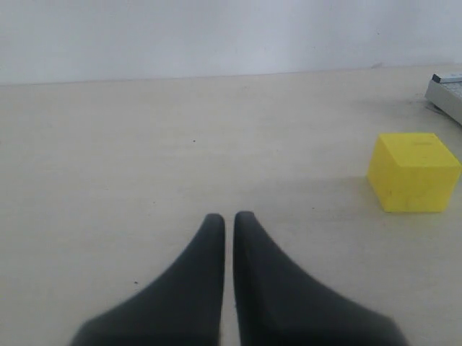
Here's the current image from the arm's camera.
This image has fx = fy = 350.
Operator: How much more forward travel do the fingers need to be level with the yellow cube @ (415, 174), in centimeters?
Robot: 21.6 centimeters
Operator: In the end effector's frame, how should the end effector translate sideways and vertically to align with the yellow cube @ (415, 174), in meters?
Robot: 0.177 meters right, 0.065 meters down
